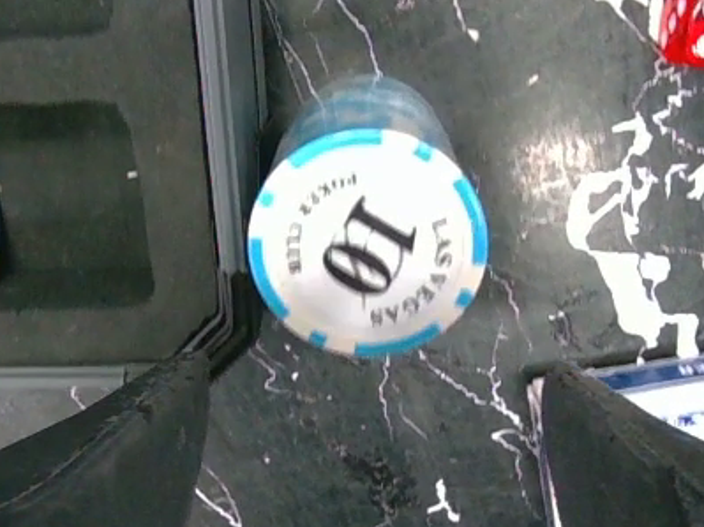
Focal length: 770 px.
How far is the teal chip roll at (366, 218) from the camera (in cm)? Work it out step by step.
True size ~ 3.9 cm
Edge pixels: (254, 276), (461, 170)
Apparent size = sqrt((461 - 254)**2 + (276 - 170)**2) = 233 px
Distance from the camera = focal length * true size / apparent size = 770 * 3.9 / 233 = 12.9 cm
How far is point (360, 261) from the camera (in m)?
0.128
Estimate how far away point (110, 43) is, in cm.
12.8
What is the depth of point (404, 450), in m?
0.222
